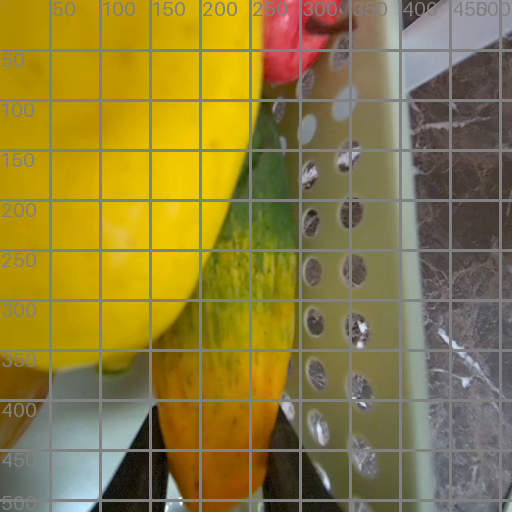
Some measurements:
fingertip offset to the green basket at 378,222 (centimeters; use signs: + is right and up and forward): 4.2, 6.2, 0.5
